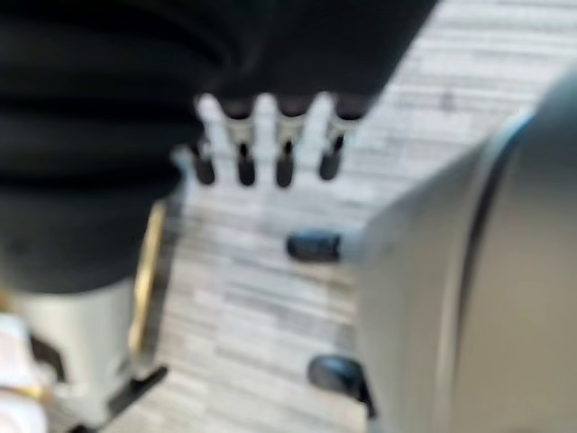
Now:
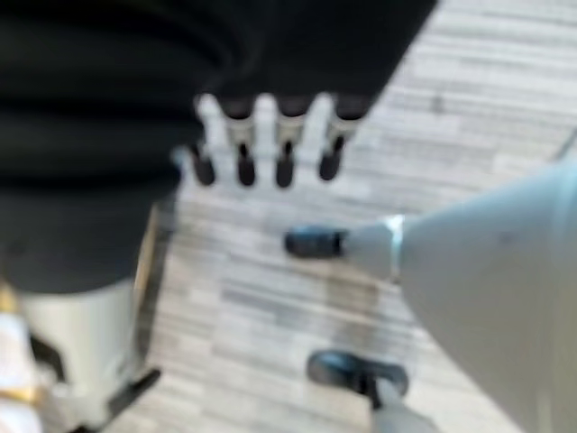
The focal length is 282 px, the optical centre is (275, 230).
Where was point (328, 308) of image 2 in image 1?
[330, 313]
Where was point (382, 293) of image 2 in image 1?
hidden
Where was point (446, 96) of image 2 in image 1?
[457, 92]
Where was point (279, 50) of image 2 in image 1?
on the gripper
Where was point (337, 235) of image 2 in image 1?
[337, 239]
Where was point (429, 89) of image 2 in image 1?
[438, 86]
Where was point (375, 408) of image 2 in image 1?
[372, 416]
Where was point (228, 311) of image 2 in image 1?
[231, 313]
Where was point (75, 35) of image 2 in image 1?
on the gripper
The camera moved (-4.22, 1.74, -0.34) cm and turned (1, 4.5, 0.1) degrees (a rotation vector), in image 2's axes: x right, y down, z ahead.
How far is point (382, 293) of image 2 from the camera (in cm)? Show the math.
Same point in image 1: hidden, so can't triangulate
Depth by eye ~ 55.4 cm
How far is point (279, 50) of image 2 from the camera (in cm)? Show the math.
Same point in image 1: it moves with the camera, so can't triangulate
Depth by eye ~ 6.9 cm
